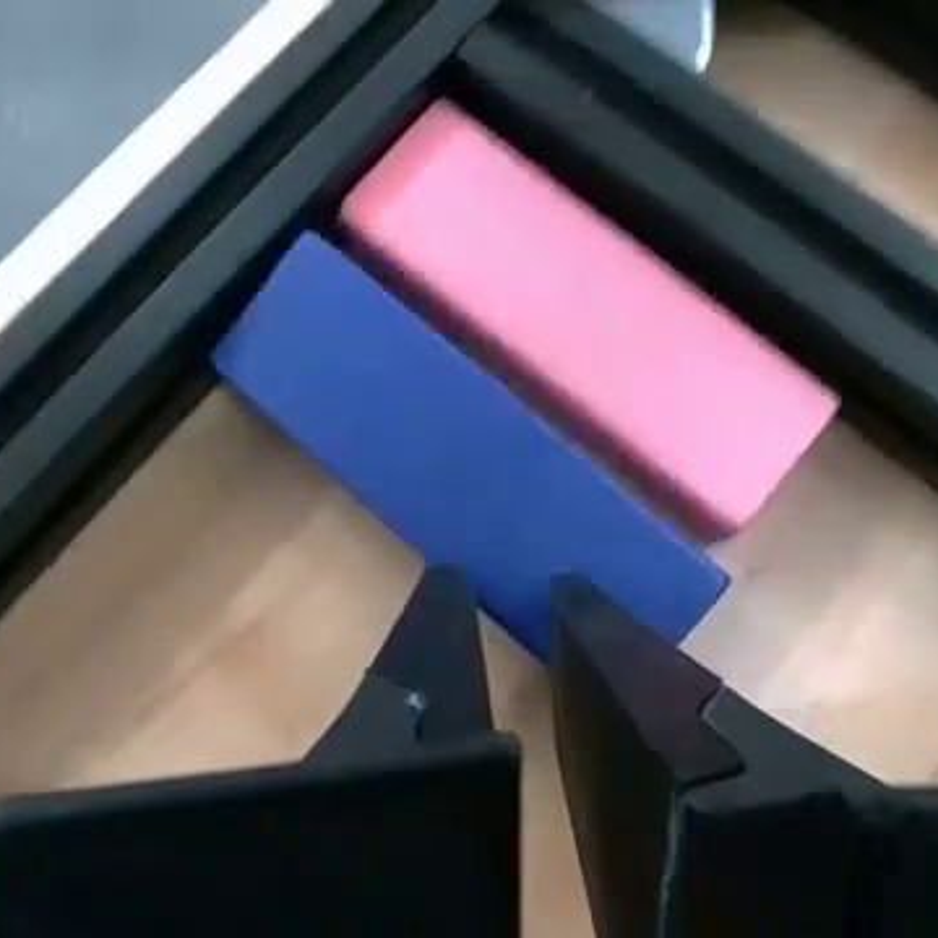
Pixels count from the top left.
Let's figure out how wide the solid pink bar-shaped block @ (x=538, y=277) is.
~0.025 metres.
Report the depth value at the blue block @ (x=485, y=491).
~0.109 metres.
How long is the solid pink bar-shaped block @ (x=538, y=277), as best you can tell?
~0.071 metres.
